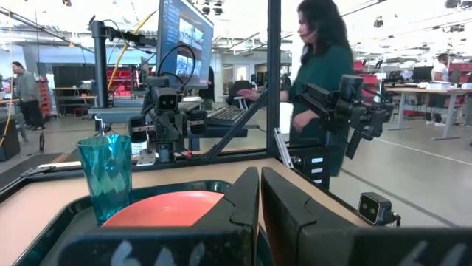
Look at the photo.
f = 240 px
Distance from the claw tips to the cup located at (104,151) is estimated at forty centimetres.
